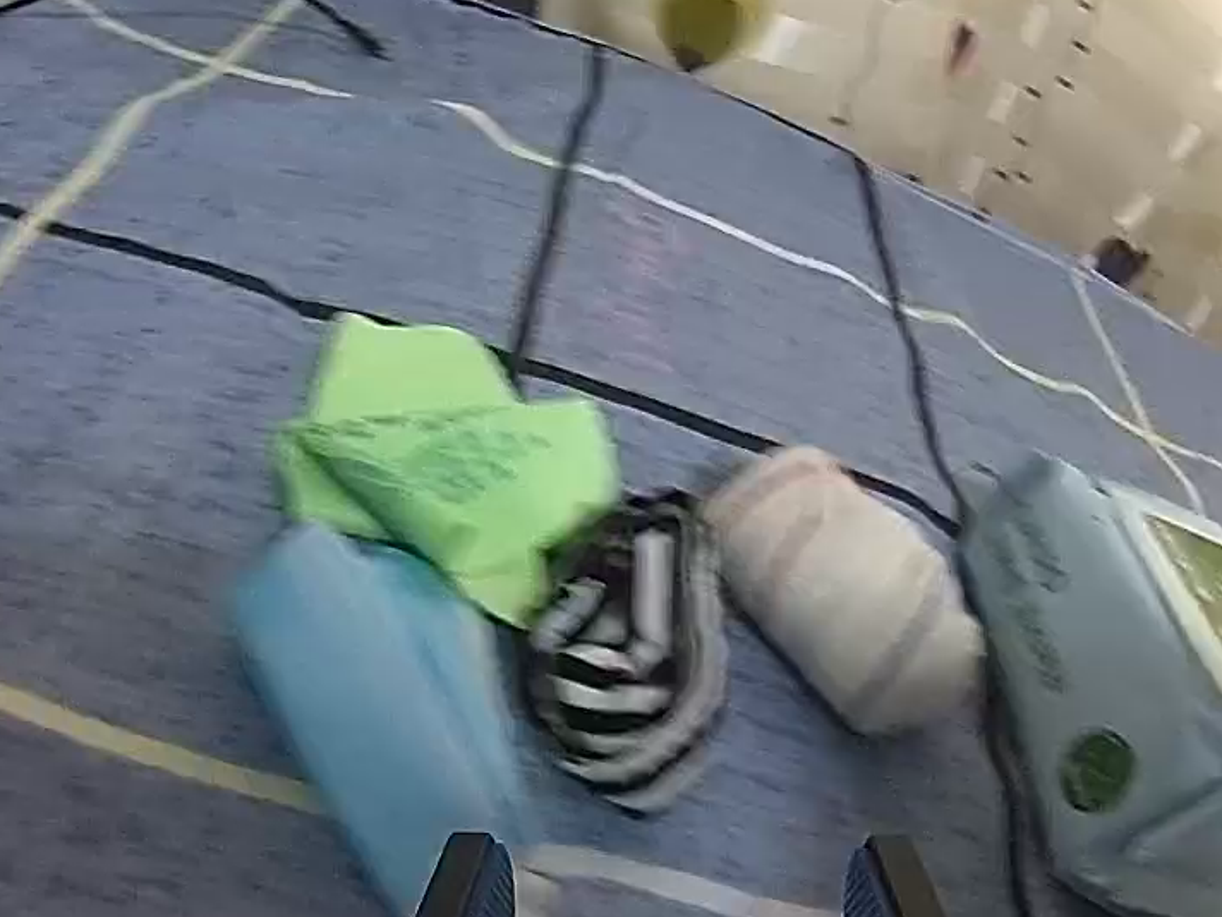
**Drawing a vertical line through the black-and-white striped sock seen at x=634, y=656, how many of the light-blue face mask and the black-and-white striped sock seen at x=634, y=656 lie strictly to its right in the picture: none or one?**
none

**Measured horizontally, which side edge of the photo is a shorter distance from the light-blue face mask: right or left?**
left

